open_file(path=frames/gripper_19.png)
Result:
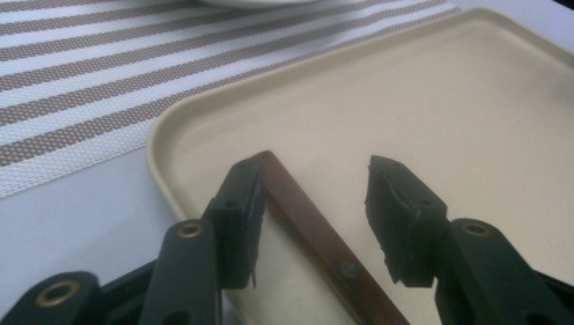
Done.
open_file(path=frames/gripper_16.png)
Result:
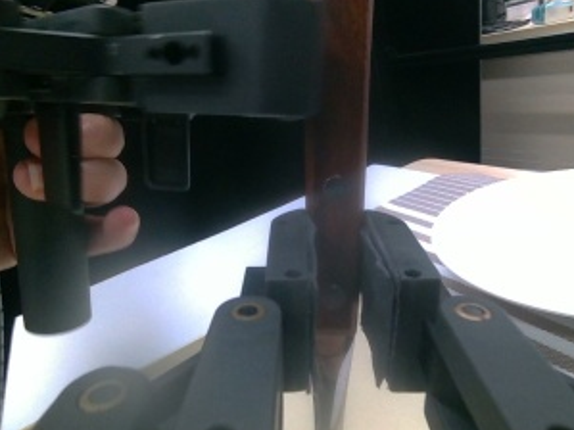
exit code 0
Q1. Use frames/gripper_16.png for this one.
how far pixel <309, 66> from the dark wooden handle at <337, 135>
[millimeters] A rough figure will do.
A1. 14 millimeters

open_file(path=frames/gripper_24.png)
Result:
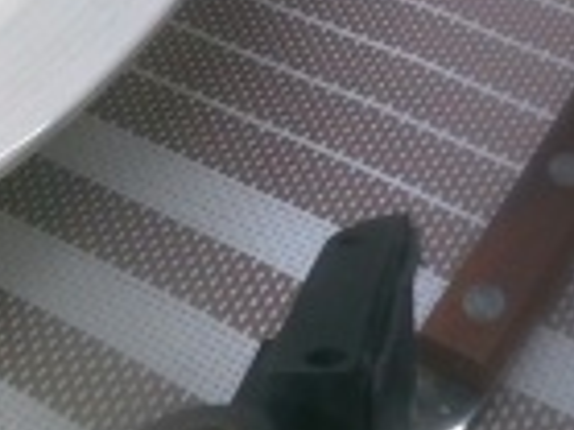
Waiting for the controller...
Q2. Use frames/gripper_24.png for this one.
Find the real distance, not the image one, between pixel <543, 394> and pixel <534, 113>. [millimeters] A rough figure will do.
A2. 53 millimeters

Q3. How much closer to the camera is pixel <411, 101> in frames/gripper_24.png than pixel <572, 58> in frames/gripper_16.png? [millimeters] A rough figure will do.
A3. 1124 millimeters

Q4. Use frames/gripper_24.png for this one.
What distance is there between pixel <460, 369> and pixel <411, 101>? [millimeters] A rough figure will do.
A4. 54 millimeters

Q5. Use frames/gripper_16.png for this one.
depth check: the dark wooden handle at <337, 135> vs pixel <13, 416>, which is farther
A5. pixel <13, 416>

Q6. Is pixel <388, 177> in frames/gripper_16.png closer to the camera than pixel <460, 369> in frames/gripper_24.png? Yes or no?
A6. no

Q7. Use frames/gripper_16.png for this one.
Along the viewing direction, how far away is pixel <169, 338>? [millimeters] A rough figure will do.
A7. 339 millimeters

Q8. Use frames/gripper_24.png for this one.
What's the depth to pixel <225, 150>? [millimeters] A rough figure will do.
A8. 158 millimeters

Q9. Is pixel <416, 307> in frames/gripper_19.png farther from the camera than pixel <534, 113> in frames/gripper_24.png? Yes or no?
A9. no

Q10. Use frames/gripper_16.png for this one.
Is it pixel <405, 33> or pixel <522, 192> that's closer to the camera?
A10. pixel <522, 192>

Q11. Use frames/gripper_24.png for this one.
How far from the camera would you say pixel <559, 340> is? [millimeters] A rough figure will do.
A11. 126 millimeters

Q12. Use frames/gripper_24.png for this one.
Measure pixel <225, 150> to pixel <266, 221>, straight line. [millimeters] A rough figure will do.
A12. 17 millimeters

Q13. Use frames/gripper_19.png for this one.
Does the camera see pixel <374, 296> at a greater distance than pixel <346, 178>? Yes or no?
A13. no

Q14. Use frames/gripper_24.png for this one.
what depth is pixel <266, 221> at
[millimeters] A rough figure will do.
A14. 148 millimeters

